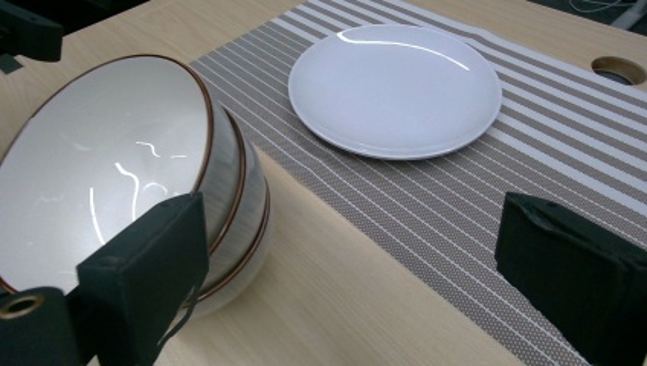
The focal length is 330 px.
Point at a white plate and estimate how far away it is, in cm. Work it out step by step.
Location: (395, 87)
Edges: (289, 92), (501, 92)
Size in pixels = 501 - 289 = 212 px
Actual size ≈ 19.7 cm
Distance from the camera = focal length × actual size / size in pixels = 330 × 19.7 / 212 = 30.7 cm
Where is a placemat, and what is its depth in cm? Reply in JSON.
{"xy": [560, 151], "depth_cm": 28.1}
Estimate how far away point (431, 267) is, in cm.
22.8
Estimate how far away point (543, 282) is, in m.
0.08
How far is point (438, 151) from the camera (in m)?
0.26
